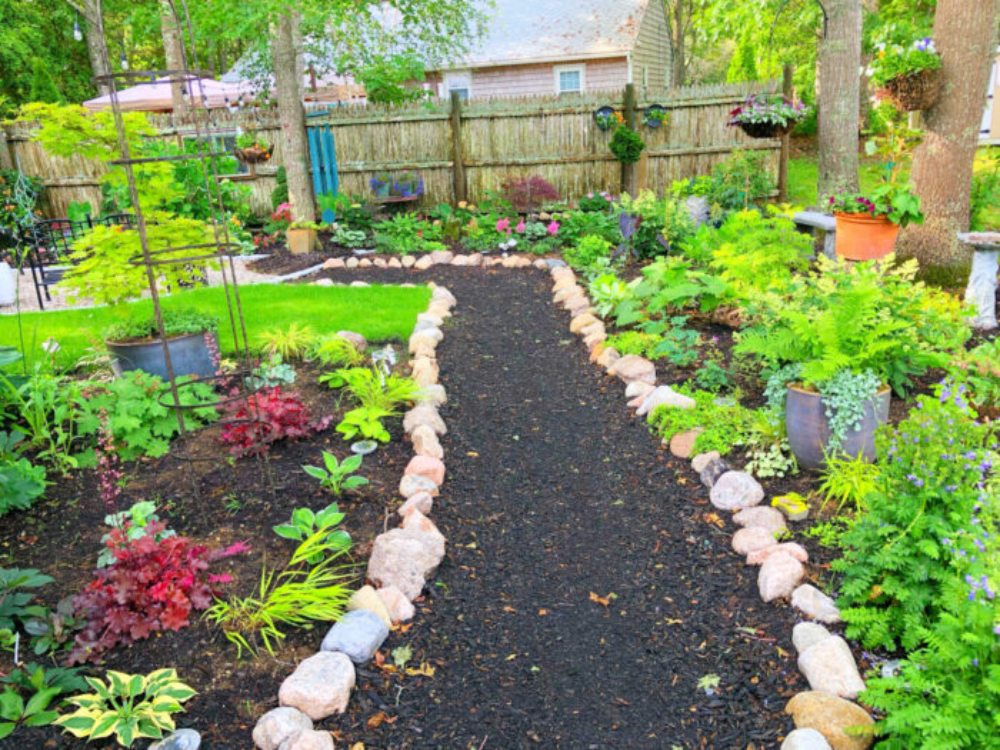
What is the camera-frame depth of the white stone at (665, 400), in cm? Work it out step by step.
Opposite edges: (635, 411), (694, 401)
True span parallel to the image plane ≈ 36.5 cm
Span in the image = √((694 − 635)² + (411 − 401)²) = 60 px
Focal length ≈ 720 px
Distance from the camera = focal length × true span / span in the image = 720 × 36.5 / 60 = 438.0 cm
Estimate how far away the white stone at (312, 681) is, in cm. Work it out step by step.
Opposite edges: (279, 687), (354, 686)
True span parallel to the image plane ≈ 24.0 cm
Span in the image = √((354 − 279)² + (687 − 686)²) = 75 px
Distance from the camera = focal length × true span / span in the image = 720 × 24.0 / 75 = 230.4 cm
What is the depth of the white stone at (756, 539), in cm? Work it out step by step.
Opposite edges: (732, 548), (772, 534)
True span parallel to the image plane ≈ 18.3 cm
Span in the image = √((772 − 732)² + (548 − 534)²) = 42 px
Distance from the camera = focal length × true span / span in the image = 720 × 18.3 / 42 = 313.7 cm
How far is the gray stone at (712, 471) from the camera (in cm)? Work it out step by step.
Opposite edges: (724, 460), (701, 482)
True span parallel to the image plane ≈ 16.2 cm
Span in the image = √((724 − 701)² + (482 − 460)²) = 32 px
Distance from the camera = focal length × true span / span in the image = 720 × 16.2 / 32 = 364.5 cm
